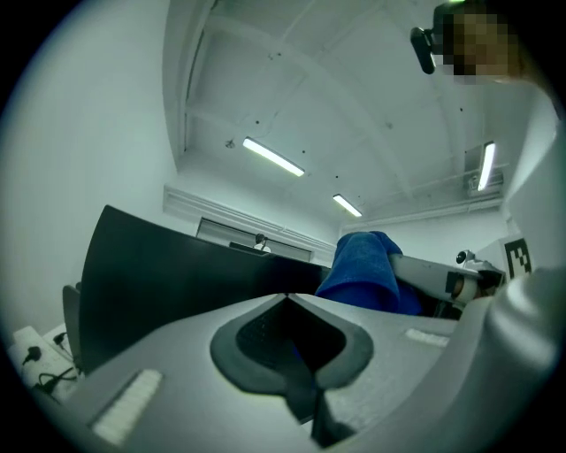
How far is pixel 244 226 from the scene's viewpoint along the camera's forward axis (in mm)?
3129

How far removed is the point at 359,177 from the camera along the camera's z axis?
283.6 centimetres

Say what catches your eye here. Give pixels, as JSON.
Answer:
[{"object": "monitor", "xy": [168, 274]}, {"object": "cloth", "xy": [364, 270]}]

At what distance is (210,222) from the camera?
9.497ft

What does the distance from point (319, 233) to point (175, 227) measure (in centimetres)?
399.5

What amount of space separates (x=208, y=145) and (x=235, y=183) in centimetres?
113.9

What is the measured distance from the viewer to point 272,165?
299.8cm

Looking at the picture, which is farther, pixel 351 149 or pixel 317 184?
pixel 317 184

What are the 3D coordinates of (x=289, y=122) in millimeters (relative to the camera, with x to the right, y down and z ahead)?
(82, -1865, 2021)

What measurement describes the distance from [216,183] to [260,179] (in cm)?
116.8

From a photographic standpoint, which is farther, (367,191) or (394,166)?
(367,191)

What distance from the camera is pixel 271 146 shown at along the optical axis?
2551 millimetres

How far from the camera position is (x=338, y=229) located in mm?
4811

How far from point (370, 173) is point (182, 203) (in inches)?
168.62

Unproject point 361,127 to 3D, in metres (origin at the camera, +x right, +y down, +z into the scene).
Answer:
(1.289, -1.682, 1.767)

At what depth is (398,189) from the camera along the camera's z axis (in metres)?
2.722

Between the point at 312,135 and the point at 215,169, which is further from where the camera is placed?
the point at 215,169

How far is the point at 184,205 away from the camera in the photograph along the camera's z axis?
2.537m
